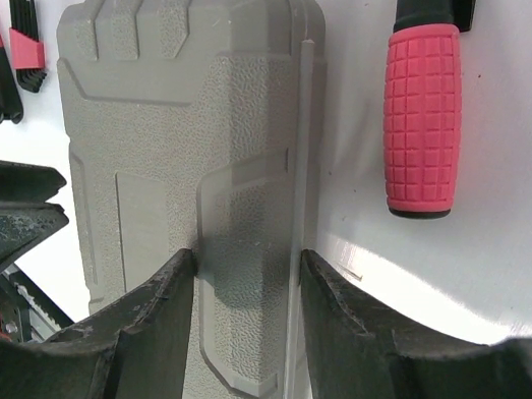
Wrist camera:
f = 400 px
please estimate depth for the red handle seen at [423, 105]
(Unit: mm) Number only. 113
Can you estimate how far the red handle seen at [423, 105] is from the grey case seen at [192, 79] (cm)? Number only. 7.2
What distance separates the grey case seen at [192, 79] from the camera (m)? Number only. 0.130
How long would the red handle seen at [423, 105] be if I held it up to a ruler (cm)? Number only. 5.5
